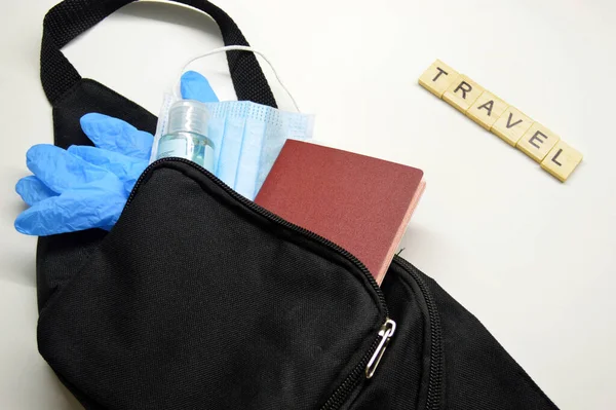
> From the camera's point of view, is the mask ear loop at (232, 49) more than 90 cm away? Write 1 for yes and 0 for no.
0
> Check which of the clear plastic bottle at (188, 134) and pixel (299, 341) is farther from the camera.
the clear plastic bottle at (188, 134)
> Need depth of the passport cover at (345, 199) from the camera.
approx. 51.1 cm
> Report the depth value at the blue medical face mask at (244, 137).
approx. 55.0 cm
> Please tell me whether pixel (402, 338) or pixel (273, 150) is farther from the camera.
pixel (273, 150)
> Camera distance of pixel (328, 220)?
approx. 50.5 cm
